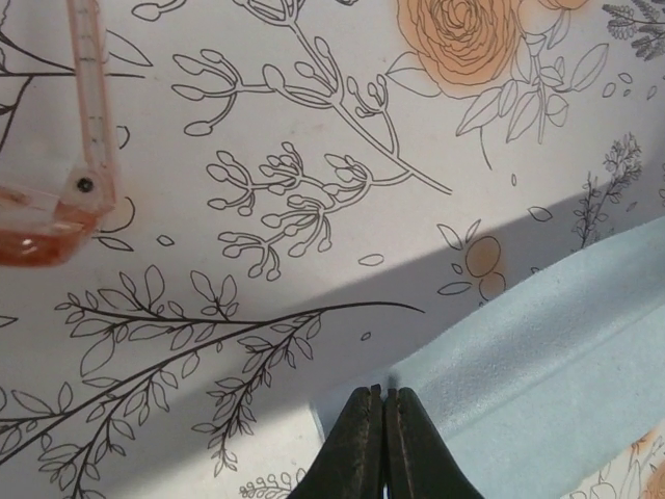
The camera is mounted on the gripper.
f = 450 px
closer to viewer the spot at column 450, row 326 vs the spot at column 290, row 159: the spot at column 290, row 159
the light blue cloth at column 547, row 352 distance to camera: 5.1 inches
the spot at column 95, row 47 camera depth: 3.5 inches
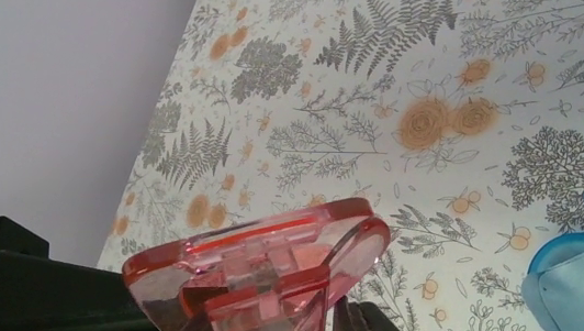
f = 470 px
closer to viewer the spot at column 307, row 299 vs the spot at column 440, row 170: the spot at column 307, row 299
the sunglasses at column 254, row 268 distance to camera: 3.3 inches
the spot at column 178, row 285 camera depth: 3.1 inches
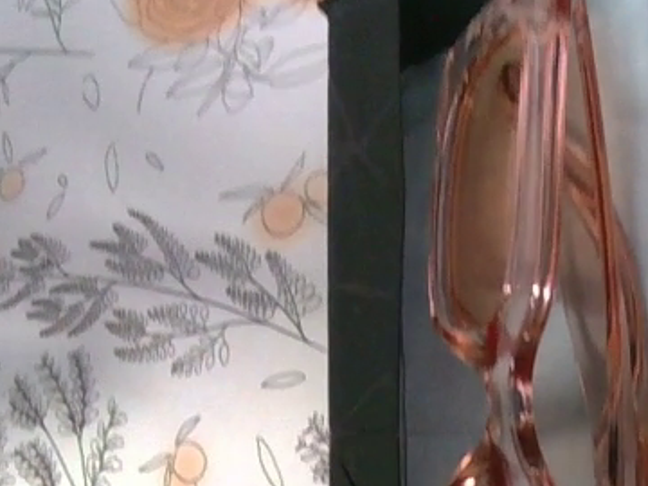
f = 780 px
closer to viewer the spot at column 303, row 99 vs the spot at column 499, row 45: the spot at column 499, row 45
the spot at column 348, row 312 distance to camera: 5.4 inches
the spot at column 620, row 191 camera depth: 5.1 inches
